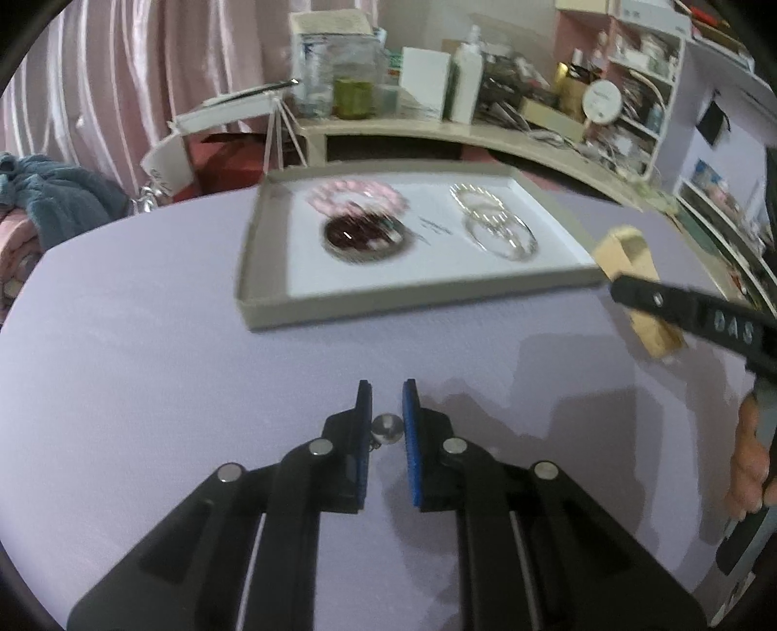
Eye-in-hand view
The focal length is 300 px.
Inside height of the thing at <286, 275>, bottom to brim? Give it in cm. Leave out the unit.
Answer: 2.4
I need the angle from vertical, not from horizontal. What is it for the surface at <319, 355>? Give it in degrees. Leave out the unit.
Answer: 90
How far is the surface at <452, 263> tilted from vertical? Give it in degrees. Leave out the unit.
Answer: 88
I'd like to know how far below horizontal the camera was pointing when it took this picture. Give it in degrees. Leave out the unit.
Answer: 49
